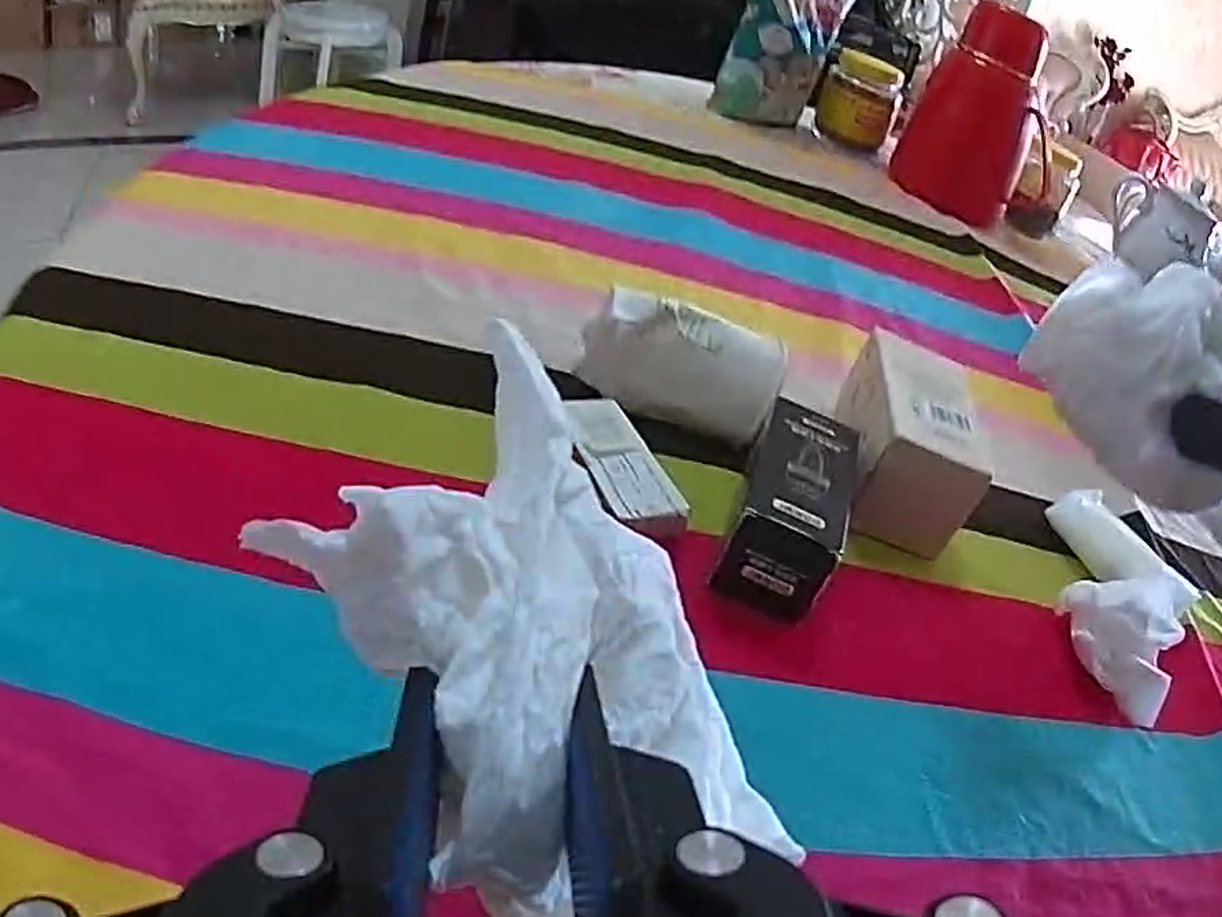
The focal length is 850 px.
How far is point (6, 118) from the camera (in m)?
2.36
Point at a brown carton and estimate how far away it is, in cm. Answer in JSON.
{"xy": [917, 438], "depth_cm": 31.2}
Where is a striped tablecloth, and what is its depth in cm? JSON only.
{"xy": [178, 548], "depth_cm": 26.5}
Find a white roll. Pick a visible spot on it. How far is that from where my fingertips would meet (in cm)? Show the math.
Where the fingertips would meet: at (499, 709), depth ≈ 13.1 cm
White roll: at (684, 363), depth ≈ 35.3 cm
Forward = object depth - fingertip depth = 35.3 - 13.1 = 22.2 cm
Right of the fingertips ≈ 7.9 cm
Down from the fingertips ≈ -8.8 cm
Distance = √(forward² + right² + down²) = √(22.2² + 7.9² + (-8.8)²) = 25.2 cm
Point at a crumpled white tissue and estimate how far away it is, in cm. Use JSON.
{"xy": [520, 575], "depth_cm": 12.6}
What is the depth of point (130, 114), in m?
2.39
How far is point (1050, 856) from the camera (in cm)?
23.1
